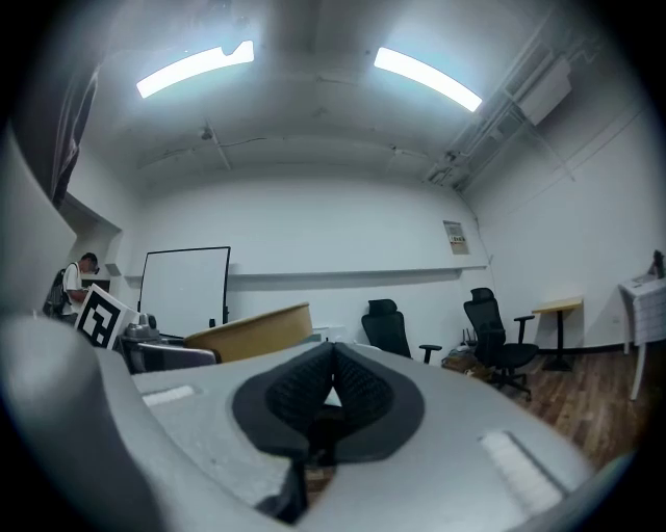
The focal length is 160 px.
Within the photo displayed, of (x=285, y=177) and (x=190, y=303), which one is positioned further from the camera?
(x=285, y=177)

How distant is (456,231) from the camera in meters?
2.101

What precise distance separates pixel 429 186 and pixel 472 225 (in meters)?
1.074

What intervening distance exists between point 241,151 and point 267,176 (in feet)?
1.643

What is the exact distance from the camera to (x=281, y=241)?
163.4 centimetres

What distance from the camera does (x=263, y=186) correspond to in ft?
5.890

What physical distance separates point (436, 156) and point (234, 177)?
299.4cm

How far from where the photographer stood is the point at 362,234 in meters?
1.806

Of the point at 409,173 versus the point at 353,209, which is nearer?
the point at 353,209

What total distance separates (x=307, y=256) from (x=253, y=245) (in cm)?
60.0

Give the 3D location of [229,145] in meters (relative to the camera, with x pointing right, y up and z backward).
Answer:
(-1.290, 1.471, -1.457)

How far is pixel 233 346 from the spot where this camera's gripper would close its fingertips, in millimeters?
104

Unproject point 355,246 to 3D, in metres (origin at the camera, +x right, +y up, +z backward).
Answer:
(0.243, 0.199, -1.745)

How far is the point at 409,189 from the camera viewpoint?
2.168 m

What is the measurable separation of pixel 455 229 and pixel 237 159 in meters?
3.396

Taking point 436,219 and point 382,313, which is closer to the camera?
point 382,313

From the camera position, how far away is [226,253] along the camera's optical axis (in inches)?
53.09

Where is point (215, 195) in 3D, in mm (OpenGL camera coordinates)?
(-1528, 892, -1665)

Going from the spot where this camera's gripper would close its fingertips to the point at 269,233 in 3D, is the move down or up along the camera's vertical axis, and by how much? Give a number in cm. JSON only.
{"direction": "up", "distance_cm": 39.7}

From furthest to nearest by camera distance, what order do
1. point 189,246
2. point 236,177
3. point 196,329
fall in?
1. point 236,177
2. point 189,246
3. point 196,329

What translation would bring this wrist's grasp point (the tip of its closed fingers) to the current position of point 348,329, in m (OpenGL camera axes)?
(0.162, -0.655, -1.511)

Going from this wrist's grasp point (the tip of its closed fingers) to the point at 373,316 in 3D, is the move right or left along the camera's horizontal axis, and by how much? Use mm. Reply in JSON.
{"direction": "right", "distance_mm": 417}

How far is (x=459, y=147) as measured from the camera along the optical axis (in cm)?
165.7

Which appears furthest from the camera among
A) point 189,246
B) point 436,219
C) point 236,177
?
point 436,219

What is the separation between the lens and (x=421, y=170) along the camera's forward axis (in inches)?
86.29

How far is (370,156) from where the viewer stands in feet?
6.475

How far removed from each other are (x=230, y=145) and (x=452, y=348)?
394.7 cm
